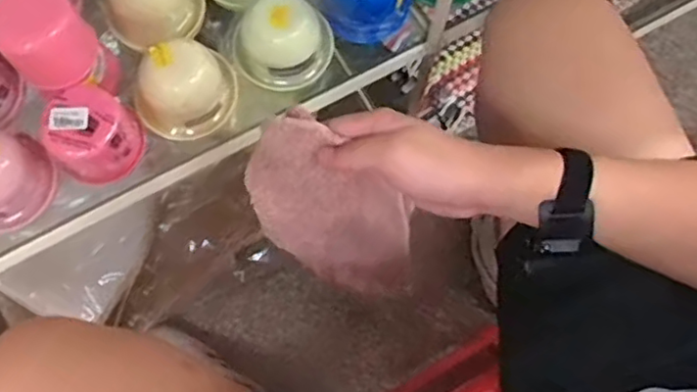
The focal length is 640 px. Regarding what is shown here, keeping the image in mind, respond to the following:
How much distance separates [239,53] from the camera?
59.1 centimetres

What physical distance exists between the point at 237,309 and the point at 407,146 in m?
0.665

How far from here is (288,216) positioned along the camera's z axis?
0.539m

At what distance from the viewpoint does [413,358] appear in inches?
39.69

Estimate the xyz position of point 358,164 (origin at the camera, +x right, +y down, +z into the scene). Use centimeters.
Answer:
(0.7, -2.2, 44.2)

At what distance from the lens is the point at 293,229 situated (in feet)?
1.835

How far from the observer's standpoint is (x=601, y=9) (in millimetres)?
555

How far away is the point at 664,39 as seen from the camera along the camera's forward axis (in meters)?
1.160

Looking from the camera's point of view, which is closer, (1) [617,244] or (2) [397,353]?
(1) [617,244]

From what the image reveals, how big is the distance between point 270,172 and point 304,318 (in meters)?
0.566

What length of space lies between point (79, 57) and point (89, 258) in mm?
345

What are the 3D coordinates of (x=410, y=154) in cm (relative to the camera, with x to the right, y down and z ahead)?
(4.1, -2.7, 42.3)

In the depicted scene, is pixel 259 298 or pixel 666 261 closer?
pixel 666 261

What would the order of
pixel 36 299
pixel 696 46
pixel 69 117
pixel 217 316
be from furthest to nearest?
pixel 696 46, pixel 217 316, pixel 36 299, pixel 69 117

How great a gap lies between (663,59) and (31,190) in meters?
1.054

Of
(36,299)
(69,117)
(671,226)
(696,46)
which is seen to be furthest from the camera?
(696,46)

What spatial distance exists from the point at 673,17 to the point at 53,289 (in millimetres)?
1115

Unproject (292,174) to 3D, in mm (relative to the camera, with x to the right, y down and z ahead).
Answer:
(-43, -16, 487)

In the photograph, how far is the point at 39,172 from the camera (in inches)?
22.40

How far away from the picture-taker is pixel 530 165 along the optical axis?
44.1cm

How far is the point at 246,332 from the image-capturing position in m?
1.006

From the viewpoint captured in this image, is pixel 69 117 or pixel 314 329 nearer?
pixel 69 117

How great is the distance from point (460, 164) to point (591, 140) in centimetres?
16.9
